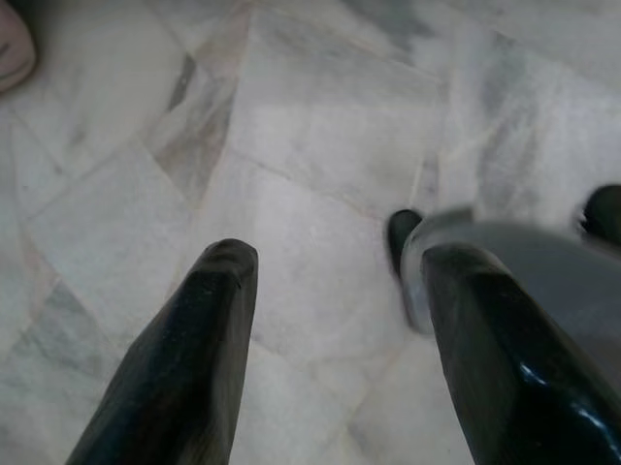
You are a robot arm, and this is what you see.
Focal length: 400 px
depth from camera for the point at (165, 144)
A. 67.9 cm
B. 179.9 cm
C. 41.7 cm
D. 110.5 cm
A.
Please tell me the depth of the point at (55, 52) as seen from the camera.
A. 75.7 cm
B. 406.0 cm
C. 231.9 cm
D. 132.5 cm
A.
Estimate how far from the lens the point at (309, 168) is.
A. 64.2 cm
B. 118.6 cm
A.
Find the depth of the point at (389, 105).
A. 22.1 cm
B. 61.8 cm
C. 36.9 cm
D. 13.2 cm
B.
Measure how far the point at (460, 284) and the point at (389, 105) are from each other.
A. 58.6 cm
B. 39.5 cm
A.
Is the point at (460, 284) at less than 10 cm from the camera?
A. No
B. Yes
B.
